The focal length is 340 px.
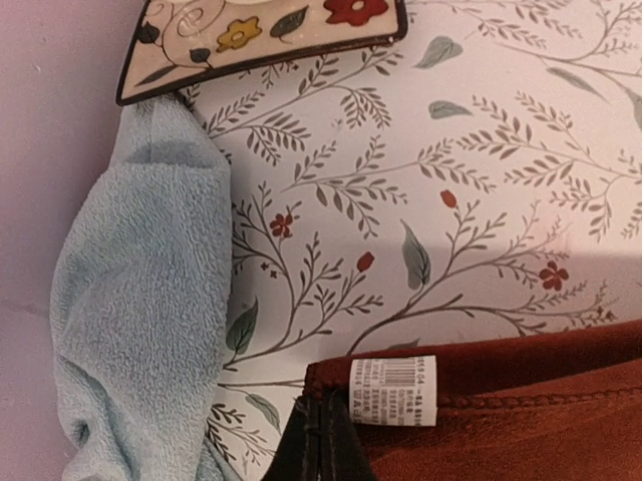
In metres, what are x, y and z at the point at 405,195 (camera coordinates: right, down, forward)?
(0.042, -0.019, 0.161)

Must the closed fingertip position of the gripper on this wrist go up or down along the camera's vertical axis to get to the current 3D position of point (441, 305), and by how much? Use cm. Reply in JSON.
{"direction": "up", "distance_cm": 2.0}

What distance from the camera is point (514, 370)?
11.7 cm

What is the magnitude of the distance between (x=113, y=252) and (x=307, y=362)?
135 millimetres

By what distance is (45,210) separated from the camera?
218 mm

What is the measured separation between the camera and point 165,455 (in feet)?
0.427

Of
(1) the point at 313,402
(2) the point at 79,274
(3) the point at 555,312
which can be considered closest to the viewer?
(1) the point at 313,402

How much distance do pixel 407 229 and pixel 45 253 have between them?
0.271m

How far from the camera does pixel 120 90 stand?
21.5 cm

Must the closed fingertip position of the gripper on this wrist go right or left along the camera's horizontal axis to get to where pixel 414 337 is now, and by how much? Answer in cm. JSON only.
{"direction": "right", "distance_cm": 4.4}

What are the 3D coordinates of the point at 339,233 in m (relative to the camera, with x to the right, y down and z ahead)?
(0.011, -0.001, 0.168)

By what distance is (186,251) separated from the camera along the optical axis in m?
0.158

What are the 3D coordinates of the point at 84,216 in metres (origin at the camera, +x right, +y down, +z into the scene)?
(-0.145, -0.012, 0.179)

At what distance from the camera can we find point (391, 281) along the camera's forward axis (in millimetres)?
157

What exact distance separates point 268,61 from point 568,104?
0.168 meters

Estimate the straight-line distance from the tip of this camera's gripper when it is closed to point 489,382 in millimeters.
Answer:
73

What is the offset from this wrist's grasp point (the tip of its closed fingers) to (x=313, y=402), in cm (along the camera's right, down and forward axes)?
(-0.2, -0.6, -0.6)

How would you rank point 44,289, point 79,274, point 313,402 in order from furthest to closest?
1. point 44,289
2. point 79,274
3. point 313,402

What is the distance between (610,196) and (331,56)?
0.174 meters

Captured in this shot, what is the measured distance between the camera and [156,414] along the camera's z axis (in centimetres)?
13.3

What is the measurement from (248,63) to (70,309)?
0.206 m

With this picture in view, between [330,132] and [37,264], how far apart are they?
24.6 centimetres

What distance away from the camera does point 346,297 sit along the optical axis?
162 mm

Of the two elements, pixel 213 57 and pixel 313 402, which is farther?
pixel 213 57

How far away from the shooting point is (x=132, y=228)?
0.574 feet

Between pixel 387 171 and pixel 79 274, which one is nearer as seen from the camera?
pixel 387 171

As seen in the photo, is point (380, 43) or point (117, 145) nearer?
point (380, 43)
